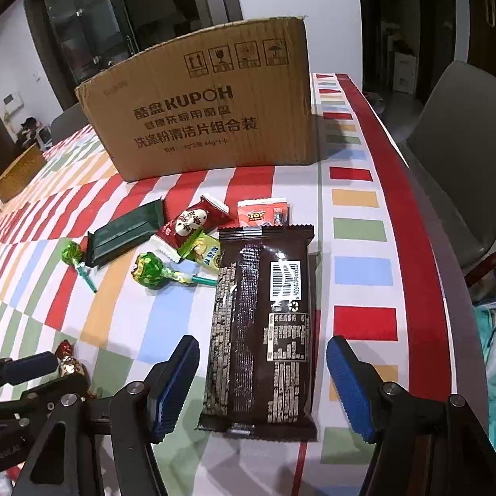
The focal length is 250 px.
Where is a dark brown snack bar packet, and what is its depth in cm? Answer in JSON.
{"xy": [258, 393], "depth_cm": 10.9}
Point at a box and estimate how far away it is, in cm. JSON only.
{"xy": [222, 96], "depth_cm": 16.4}
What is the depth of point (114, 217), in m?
0.230
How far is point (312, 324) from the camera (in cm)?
14.0
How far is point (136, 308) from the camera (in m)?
0.164
